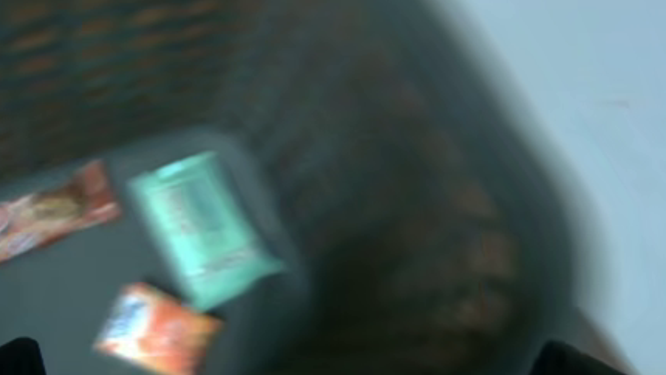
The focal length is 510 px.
As the picture shows it, must the teal packet be moved right or left so that it lines up with the unmoving gripper?

right

The basket at x=17, y=44: which way does the teal packet have to move to get there, right or left?

left

Assuming the teal packet stays put, should the basket at x=17, y=44 be carried down or up in the picture to reach it?

down

do the fingertips undershoot the basket at x=17, y=44 when the gripper goes 6 inches forward? Yes or no?

yes

